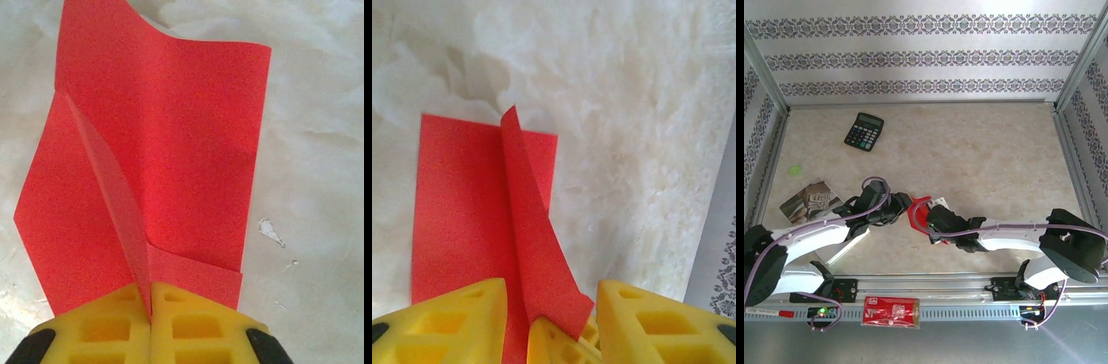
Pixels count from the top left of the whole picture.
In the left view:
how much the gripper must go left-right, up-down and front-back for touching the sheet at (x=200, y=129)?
right: 22 millimetres, up: 39 millimetres, forward: 56 millimetres

